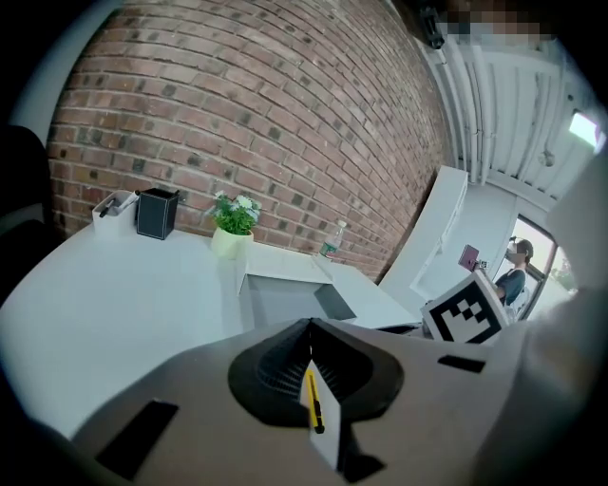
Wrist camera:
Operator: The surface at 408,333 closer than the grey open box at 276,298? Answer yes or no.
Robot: Yes.
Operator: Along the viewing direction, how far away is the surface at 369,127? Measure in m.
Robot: I'd estimate 0.528 meters.
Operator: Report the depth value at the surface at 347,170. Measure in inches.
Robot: The surface at 347,170 sits about 23.2 inches away.
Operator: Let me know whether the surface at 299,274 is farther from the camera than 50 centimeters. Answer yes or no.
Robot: No.
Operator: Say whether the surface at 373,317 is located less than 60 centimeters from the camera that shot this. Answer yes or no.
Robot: Yes.
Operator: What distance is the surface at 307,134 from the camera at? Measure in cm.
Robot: About 43.9 centimeters from the camera.
